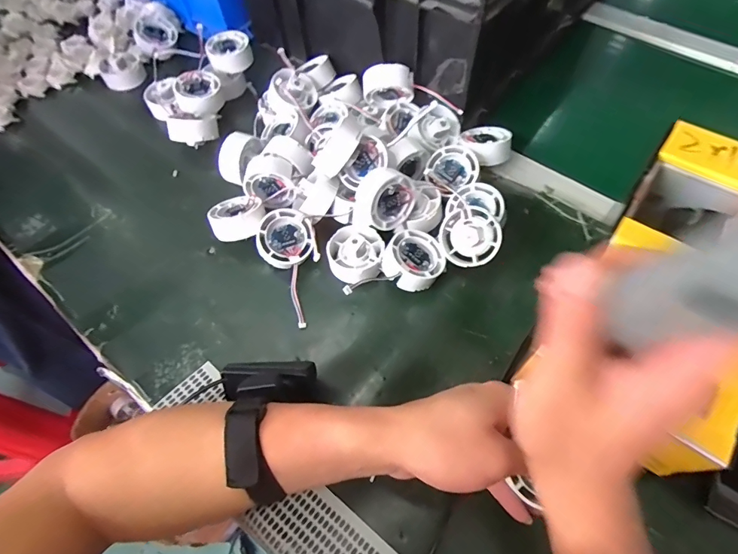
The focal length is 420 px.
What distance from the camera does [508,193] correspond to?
0.450 m

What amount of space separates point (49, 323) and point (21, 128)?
0.333m

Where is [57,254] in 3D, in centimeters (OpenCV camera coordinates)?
(-33.0, -2.4, 44.7)

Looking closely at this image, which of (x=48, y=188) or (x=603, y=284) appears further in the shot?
(x=48, y=188)

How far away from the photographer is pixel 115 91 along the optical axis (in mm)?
587

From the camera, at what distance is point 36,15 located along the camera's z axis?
70.4cm

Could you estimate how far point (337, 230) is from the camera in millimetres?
414

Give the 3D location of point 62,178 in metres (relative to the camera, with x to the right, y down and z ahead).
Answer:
(-0.385, -0.123, 0.529)

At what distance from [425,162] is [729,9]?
792 millimetres

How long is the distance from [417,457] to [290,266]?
225 millimetres

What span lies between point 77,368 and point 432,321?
0.790m

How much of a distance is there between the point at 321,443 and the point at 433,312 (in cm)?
17.7

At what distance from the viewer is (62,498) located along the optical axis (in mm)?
261

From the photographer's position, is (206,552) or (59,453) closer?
(59,453)

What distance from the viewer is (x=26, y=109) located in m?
0.578

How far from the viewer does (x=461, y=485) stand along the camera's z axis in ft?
0.817

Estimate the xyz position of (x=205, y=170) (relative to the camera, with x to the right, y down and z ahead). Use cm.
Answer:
(-19.2, -12.5, 49.5)

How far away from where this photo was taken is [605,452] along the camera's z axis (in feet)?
0.570

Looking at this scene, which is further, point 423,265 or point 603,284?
point 423,265

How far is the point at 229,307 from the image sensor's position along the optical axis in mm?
413

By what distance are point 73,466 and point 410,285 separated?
0.280 meters

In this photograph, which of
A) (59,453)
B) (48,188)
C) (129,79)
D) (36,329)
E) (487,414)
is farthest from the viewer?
(36,329)

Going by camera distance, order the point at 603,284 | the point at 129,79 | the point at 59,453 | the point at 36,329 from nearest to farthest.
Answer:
the point at 603,284 → the point at 59,453 → the point at 129,79 → the point at 36,329
